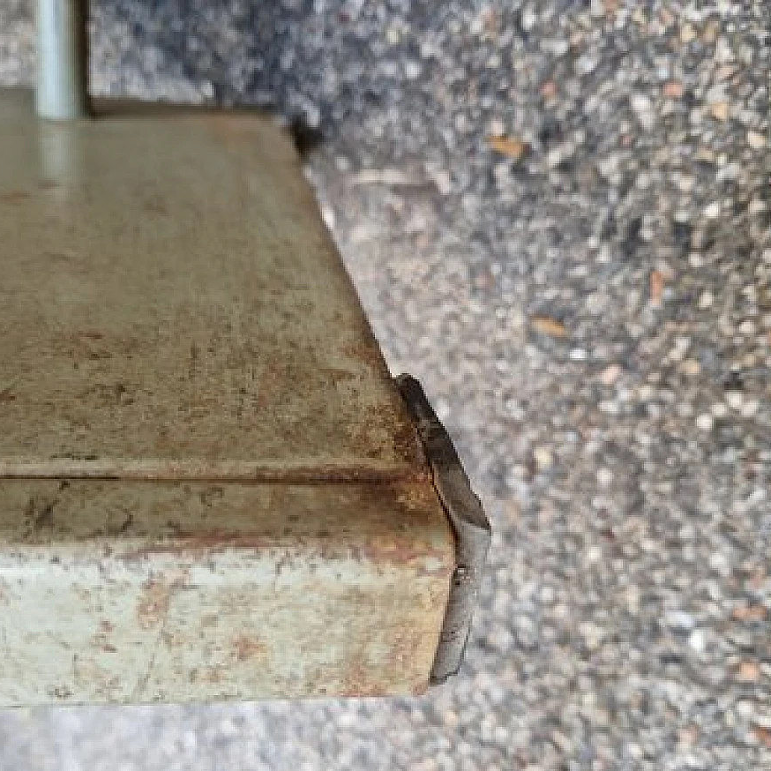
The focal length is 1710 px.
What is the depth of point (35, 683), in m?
0.252
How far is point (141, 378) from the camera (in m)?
0.278
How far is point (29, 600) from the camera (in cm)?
24.3
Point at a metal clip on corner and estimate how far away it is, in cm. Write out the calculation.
Position in the image: (460, 523)
Opposite edges: (414, 378), (457, 669)
Span in the image = √((457 − 414)² + (669 − 378)²) = 294 px
True span ≈ 4.5 cm
Depth = focal length × true span / span in the image = 1710 × 4.5 / 294 = 26.2 cm
